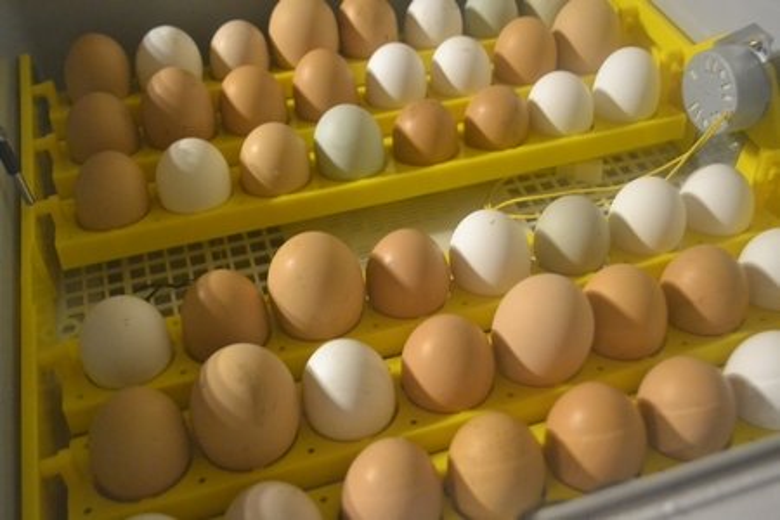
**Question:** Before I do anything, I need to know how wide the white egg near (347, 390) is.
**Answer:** 1.6 in

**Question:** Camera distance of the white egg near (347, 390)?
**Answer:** 23.7 in

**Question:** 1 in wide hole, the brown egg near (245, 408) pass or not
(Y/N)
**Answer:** N

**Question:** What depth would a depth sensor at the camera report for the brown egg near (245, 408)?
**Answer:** 23.0 in

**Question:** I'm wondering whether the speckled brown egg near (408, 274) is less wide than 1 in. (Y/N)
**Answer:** N

